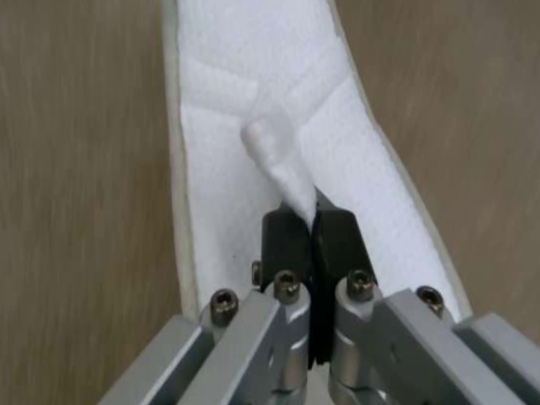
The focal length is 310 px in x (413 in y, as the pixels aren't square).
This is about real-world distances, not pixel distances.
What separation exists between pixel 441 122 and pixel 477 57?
13.7cm

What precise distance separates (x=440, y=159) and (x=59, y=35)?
17.08 inches

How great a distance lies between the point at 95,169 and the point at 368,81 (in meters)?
0.314

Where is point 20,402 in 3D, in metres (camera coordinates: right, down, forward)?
(-0.155, 0.094, 0.195)

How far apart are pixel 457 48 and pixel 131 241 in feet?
1.543

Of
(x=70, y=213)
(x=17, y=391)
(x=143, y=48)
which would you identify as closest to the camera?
(x=17, y=391)

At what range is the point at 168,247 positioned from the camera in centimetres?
27.3

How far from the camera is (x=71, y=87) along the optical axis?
0.310 m

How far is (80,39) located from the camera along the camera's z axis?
33.1cm

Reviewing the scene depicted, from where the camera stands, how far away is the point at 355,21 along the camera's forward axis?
42.6cm

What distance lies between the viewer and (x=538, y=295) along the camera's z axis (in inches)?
12.65

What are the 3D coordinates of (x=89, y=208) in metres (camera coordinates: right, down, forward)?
(-0.153, 0.004, 0.266)

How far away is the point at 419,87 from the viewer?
40.3 centimetres

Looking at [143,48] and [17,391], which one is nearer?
[17,391]

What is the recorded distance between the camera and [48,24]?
1.081ft

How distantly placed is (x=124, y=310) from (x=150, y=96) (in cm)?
16.6

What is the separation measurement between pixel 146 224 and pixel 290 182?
0.194 m

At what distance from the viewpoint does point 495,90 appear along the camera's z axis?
429 millimetres

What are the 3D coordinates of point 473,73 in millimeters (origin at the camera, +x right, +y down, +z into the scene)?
(289, -137, 434)

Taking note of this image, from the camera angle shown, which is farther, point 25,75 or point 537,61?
point 537,61

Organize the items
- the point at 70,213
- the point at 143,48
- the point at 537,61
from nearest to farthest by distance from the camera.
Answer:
1. the point at 70,213
2. the point at 143,48
3. the point at 537,61

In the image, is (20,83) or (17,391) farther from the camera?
(20,83)

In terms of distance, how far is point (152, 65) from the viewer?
337 mm
